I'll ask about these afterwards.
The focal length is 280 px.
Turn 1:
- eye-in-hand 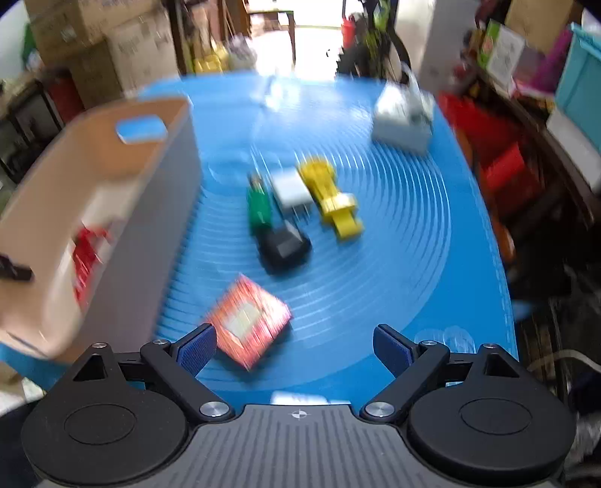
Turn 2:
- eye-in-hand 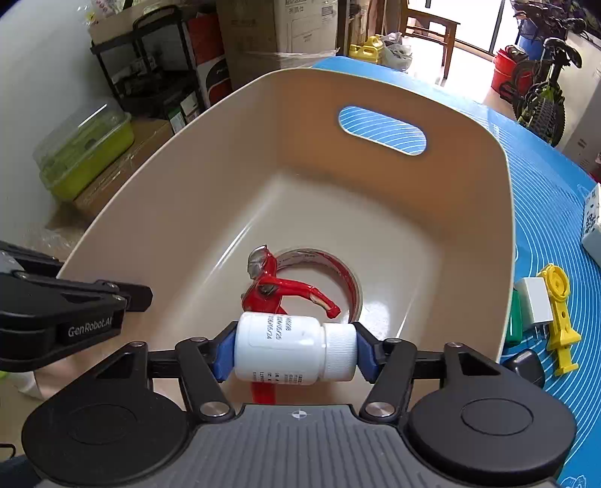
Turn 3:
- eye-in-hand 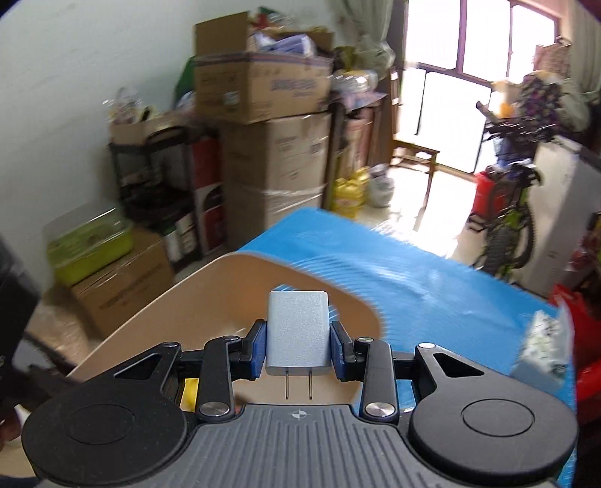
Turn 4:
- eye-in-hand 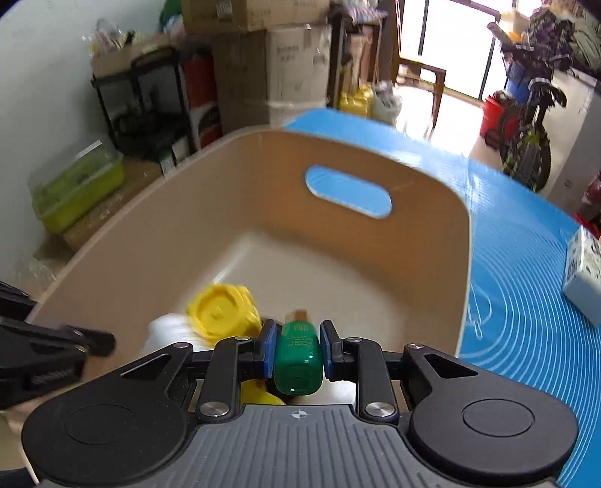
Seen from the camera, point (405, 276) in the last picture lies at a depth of 24.8 cm.
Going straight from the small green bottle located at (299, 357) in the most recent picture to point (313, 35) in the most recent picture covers 108.9 cm.
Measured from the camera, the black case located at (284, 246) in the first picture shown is 27.2 cm away.
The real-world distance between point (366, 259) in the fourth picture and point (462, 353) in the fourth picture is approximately 13.6 cm.
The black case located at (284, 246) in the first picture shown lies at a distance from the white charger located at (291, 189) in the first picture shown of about 7.7 cm.
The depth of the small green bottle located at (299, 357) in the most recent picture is 10.4 cm.
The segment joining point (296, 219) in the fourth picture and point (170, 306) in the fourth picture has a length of 15.2 cm.
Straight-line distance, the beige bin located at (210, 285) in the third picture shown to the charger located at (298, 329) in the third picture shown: 22.3 cm.
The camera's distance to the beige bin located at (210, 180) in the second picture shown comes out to 20.4 cm.
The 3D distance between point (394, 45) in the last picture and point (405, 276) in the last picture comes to 189.4 cm.
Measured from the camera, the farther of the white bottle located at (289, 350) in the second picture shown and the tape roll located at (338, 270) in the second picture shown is the tape roll.
